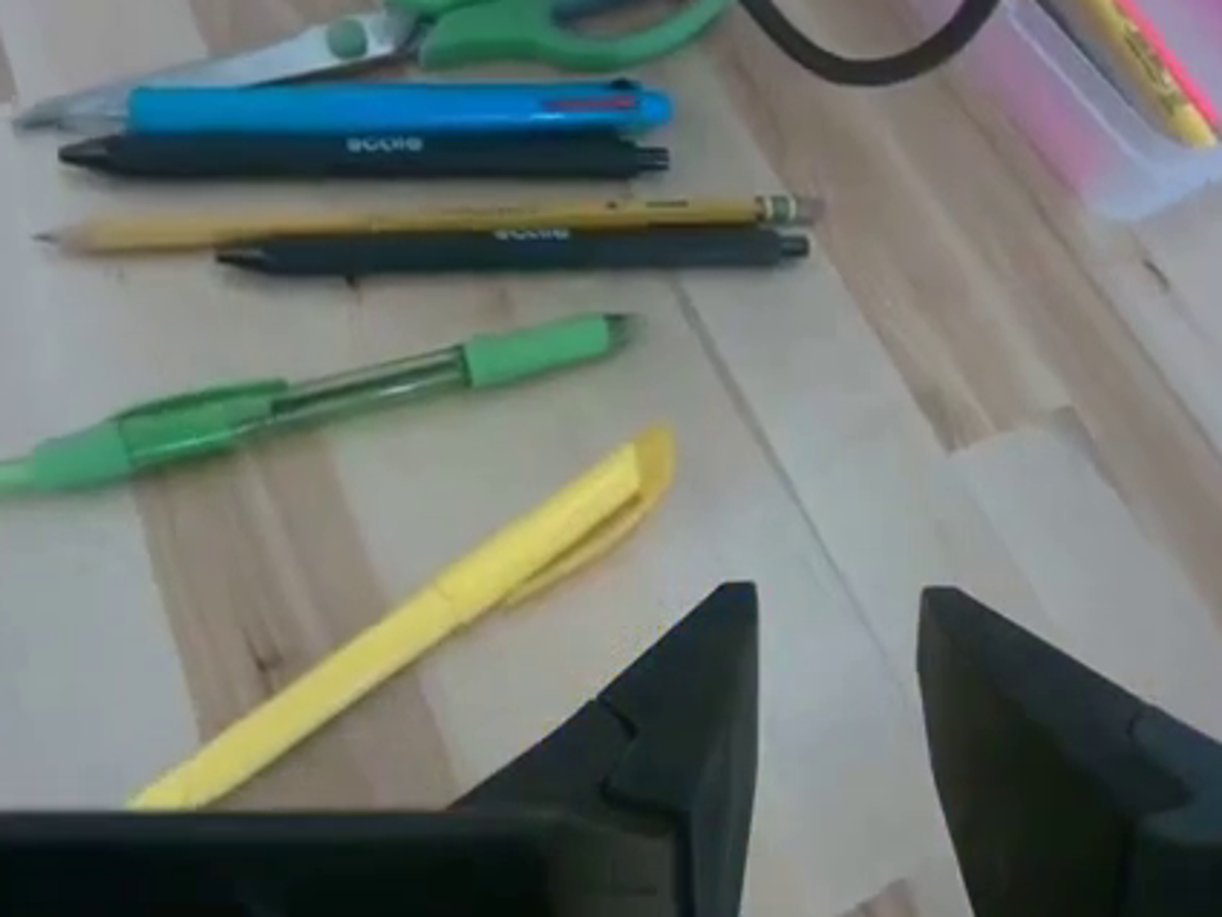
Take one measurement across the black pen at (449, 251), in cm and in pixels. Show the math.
Physical size: about 14.5 cm
Edges: (217, 256), (808, 244)
Apparent size = sqrt((808 - 217)^2 + (256 - 244)^2) = 591 px
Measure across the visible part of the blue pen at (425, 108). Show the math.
Physical size: about 13.3 cm
Edges: (128, 111), (669, 106)
Apparent size = sqrt((669 - 128)^2 + (111 - 106)^2) = 541 px
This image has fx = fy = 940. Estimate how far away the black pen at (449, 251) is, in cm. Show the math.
Depth = focal length * physical size / apparent size = 940 * 14.5 / 591 = 23.1 cm
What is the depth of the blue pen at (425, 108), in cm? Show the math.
Depth = focal length * physical size / apparent size = 940 * 13.3 / 541 = 23.1 cm
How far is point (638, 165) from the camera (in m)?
0.254
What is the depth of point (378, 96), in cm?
24.0
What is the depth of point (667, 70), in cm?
28.1
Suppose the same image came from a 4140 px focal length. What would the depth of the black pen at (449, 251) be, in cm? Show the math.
Depth = focal length * physical size / apparent size = 4140 * 14.5 / 591 = 101.6 cm
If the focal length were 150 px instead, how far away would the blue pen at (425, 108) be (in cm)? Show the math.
Depth = focal length * physical size / apparent size = 150 * 13.3 / 541 = 3.7 cm
